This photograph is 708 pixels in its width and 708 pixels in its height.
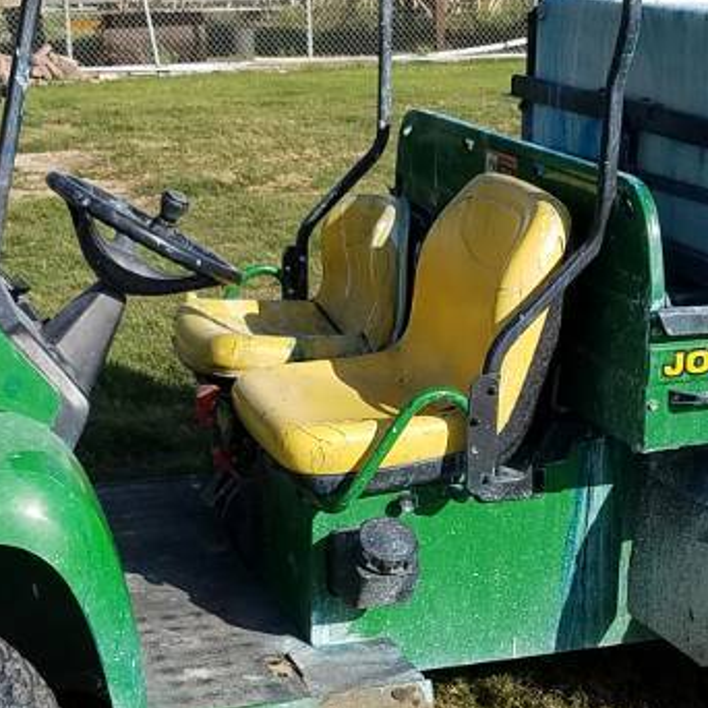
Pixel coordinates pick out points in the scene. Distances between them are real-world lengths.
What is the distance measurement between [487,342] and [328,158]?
25.9 ft

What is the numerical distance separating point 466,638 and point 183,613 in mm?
653

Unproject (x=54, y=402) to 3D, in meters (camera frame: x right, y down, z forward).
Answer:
(-0.62, 0.10, 3.45)

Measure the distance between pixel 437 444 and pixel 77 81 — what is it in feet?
47.3

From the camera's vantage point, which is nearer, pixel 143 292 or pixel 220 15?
pixel 143 292

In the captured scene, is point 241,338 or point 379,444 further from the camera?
point 241,338

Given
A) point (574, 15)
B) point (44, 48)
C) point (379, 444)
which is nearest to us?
point (379, 444)

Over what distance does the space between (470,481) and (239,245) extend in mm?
5324

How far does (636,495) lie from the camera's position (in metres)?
3.73

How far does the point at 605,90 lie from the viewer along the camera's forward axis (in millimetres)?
3707

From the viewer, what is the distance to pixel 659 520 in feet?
12.1

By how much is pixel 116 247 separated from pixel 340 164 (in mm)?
7386

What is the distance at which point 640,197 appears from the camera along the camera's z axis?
337cm

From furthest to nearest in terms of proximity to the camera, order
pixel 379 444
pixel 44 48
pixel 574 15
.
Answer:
pixel 44 48, pixel 574 15, pixel 379 444

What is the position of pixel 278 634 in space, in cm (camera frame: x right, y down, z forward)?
(-17, 63, 369)

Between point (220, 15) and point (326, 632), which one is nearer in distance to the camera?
point (326, 632)

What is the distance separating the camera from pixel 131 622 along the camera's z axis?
3.21 m

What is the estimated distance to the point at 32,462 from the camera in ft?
10.2

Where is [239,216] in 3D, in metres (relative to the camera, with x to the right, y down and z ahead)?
(-0.65, -0.78, 9.46)

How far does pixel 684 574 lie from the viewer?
11.8ft

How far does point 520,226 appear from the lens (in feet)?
11.8

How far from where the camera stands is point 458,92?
50.5 ft

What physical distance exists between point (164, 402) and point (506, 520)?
2.84 metres
